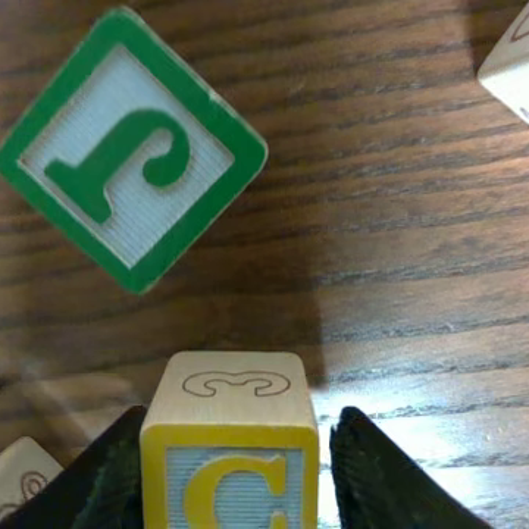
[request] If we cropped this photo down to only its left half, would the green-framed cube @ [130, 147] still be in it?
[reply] Yes.
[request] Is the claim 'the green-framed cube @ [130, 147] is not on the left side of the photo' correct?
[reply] No.
